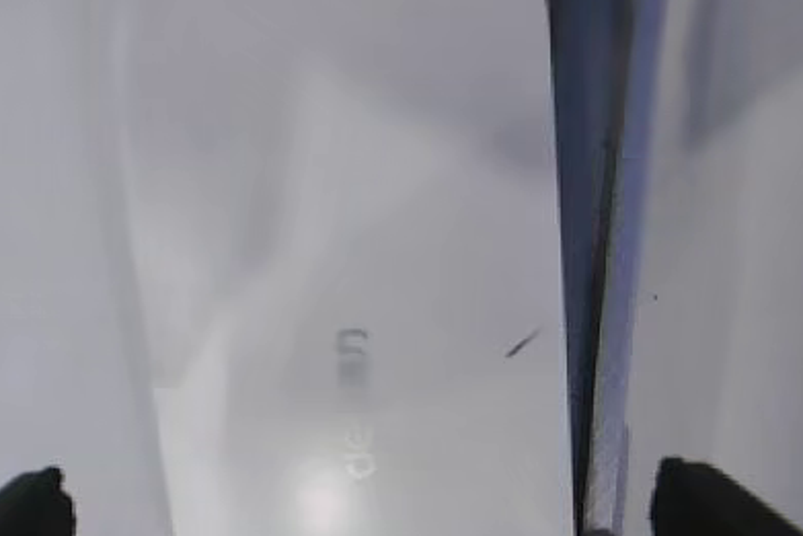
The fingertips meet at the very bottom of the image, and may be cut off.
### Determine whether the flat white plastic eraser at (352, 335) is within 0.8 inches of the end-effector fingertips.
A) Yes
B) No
B

